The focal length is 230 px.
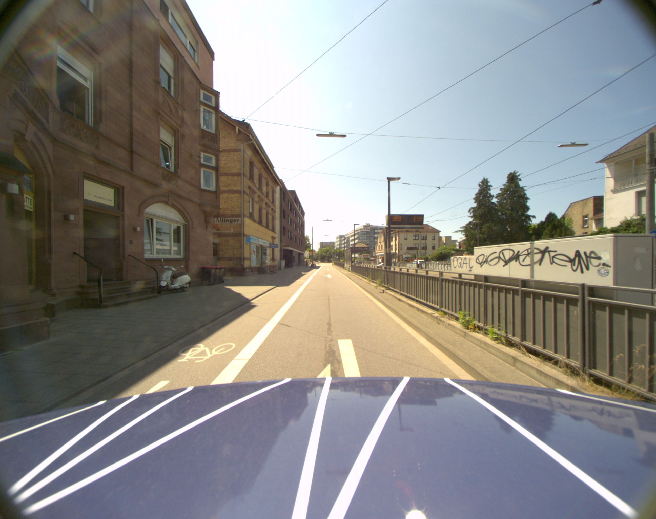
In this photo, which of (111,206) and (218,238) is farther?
(218,238)

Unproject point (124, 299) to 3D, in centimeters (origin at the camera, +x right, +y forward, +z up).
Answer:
(-652, 734, -118)

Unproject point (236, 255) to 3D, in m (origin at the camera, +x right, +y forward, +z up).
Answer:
(-8.19, 20.27, 0.55)

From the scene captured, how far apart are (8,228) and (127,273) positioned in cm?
504

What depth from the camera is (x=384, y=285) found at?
993 centimetres

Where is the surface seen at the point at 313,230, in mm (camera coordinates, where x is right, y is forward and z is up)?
(-4567, 67075, 9034)

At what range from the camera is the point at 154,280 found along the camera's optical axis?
8464mm

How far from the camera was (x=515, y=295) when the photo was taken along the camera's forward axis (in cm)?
308

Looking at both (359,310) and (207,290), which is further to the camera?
(207,290)

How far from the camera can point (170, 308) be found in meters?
7.45

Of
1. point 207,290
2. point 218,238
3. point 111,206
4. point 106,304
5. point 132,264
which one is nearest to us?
point 106,304

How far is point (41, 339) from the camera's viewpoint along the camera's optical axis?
406cm

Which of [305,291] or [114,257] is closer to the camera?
[114,257]

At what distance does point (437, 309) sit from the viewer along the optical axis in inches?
204

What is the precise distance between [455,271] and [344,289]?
26.5 feet

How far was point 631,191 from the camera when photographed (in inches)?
734

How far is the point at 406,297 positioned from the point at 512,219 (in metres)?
44.4

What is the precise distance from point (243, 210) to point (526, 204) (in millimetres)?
44134

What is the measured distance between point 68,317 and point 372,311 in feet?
27.1

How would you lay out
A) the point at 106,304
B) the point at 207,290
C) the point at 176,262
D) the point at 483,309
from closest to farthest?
the point at 483,309 < the point at 106,304 < the point at 176,262 < the point at 207,290

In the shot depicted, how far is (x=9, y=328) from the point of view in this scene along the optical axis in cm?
367

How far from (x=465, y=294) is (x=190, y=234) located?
41.4 feet

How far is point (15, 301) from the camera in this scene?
3.82 meters
